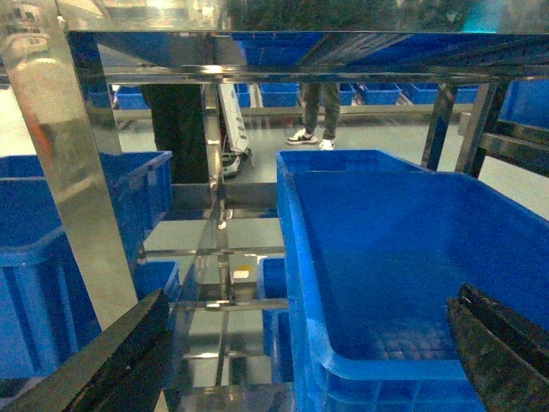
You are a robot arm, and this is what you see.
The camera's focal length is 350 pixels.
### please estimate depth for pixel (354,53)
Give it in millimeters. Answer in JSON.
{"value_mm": 389}

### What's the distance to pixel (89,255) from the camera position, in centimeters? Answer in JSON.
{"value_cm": 25.0}

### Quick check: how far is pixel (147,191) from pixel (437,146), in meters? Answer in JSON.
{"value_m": 0.800}

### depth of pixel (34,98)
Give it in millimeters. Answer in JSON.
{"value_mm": 194}

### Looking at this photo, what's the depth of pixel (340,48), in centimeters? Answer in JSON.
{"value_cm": 33.4}

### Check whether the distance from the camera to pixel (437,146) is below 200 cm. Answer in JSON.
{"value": true}

